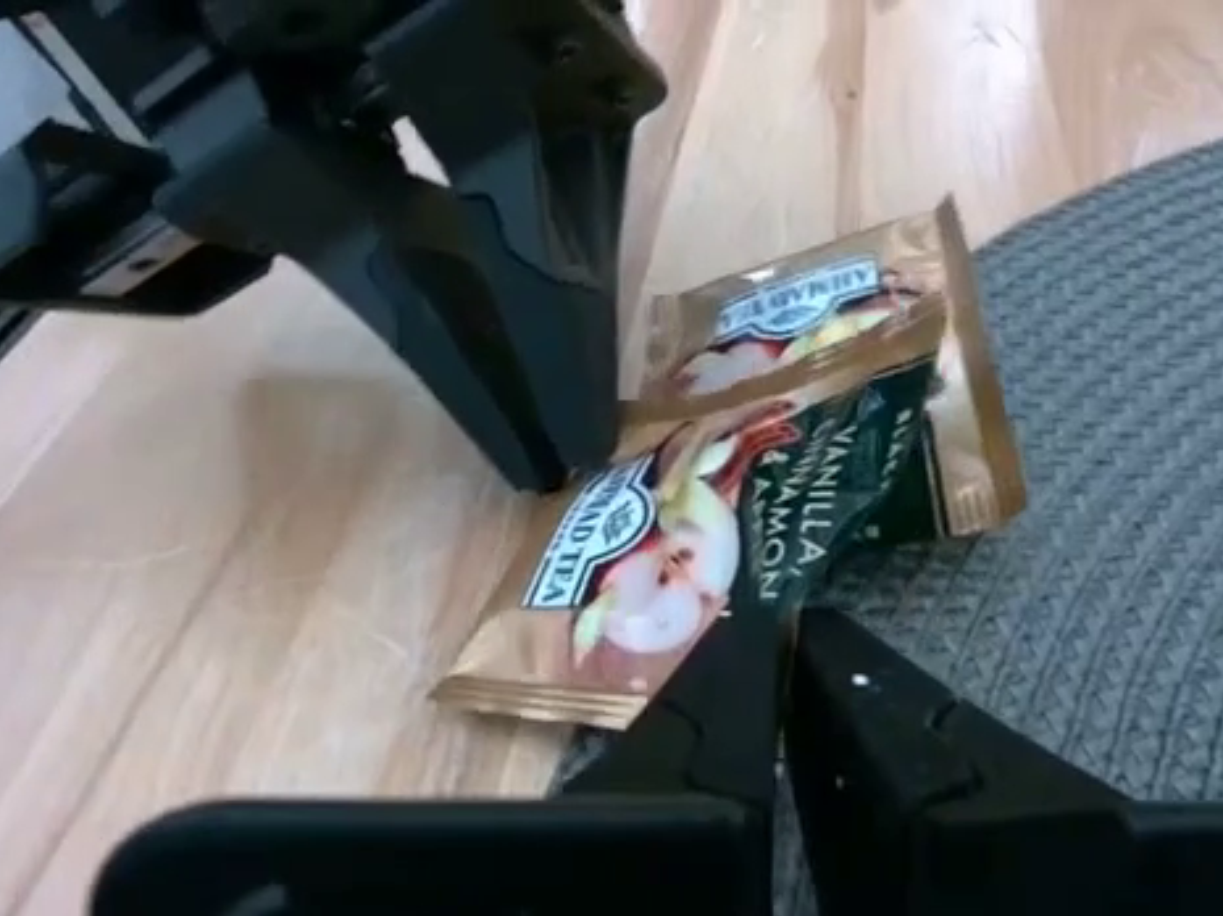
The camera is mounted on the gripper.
| the logo @ x=603, y=525 tip-to-tip length | 2.9 cm |
| the logo @ x=603, y=525 distance from lens | 14.1 cm |
